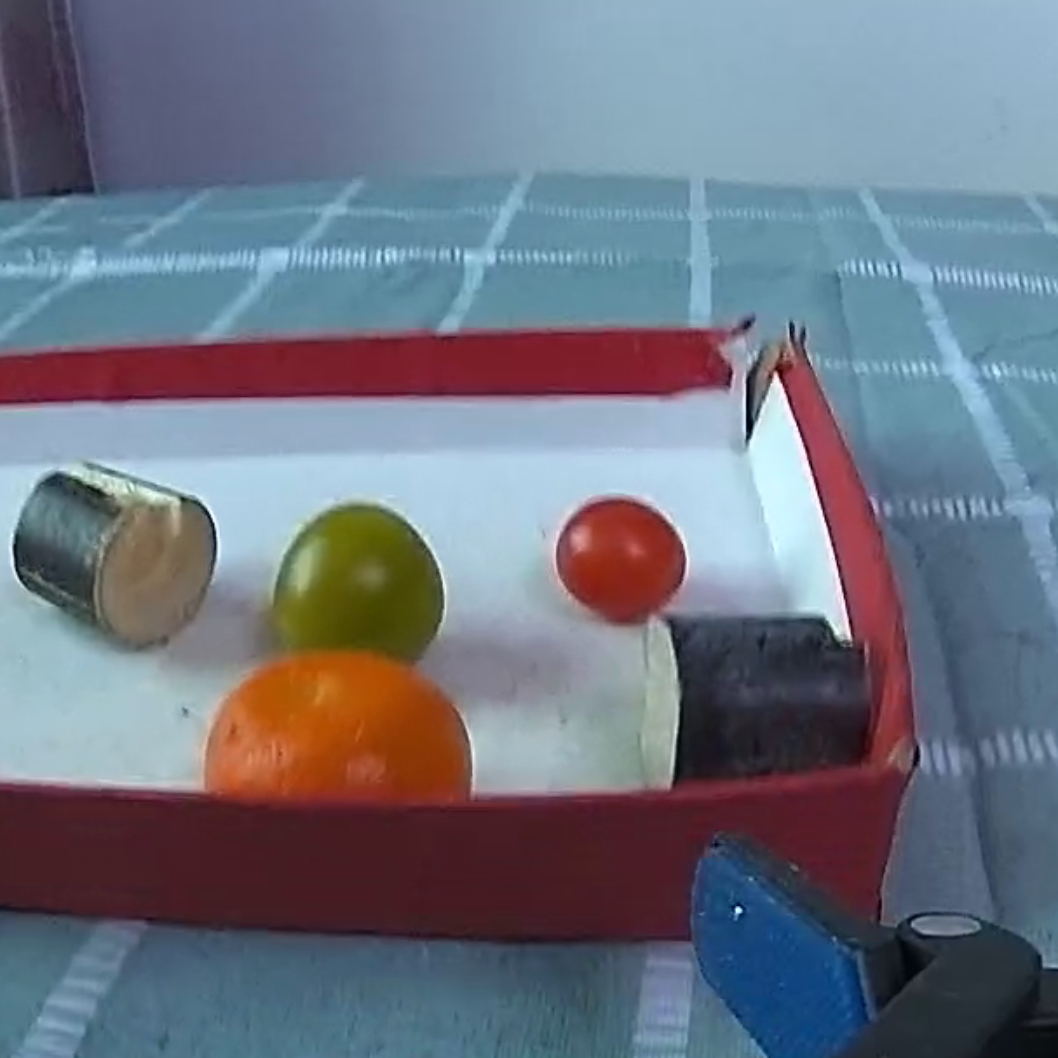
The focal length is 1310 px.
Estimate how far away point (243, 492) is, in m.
0.36
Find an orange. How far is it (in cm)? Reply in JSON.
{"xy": [356, 729], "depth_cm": 21.0}
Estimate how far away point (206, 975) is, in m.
0.21
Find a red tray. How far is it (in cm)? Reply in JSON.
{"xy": [549, 861], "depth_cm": 19.4}
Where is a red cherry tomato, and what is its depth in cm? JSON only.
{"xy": [617, 555], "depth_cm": 28.2}
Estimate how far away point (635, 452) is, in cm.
36.0
